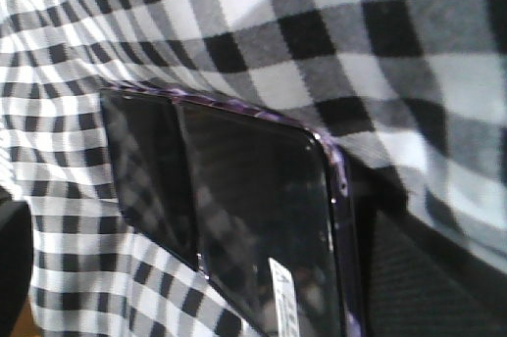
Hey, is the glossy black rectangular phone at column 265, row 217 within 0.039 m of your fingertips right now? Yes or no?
Yes
